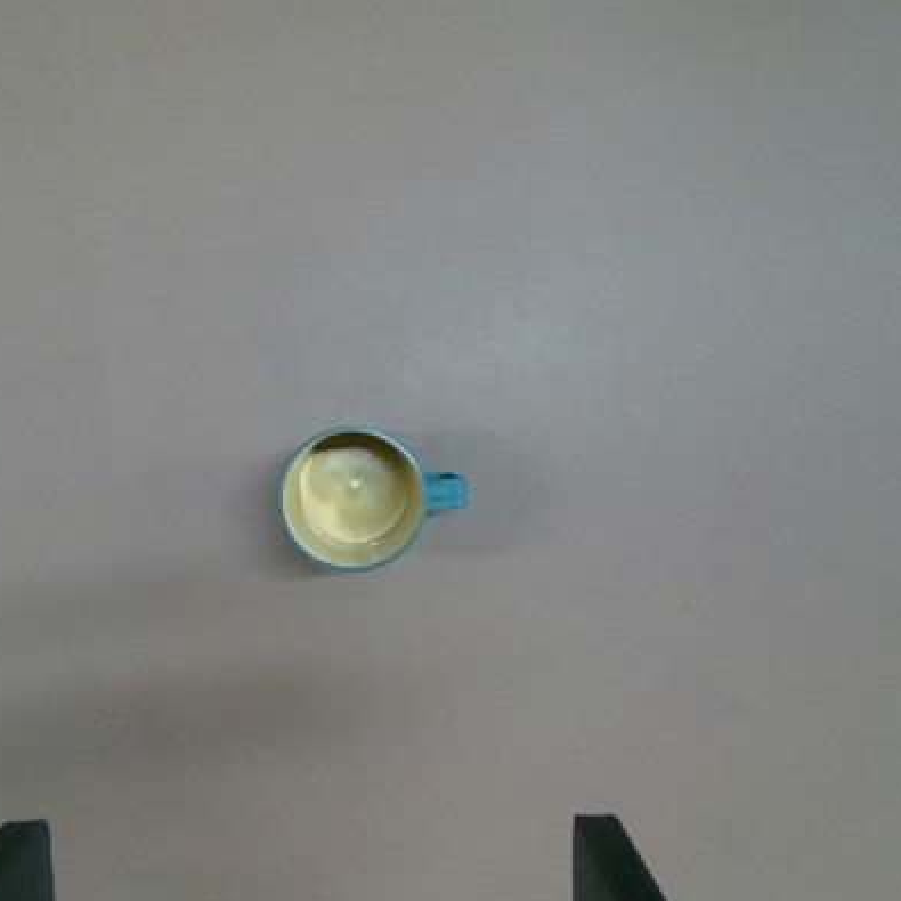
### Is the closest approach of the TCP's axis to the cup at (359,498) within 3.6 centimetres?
yes

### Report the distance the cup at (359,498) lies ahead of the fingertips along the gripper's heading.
16.7 inches

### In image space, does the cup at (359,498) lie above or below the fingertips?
above

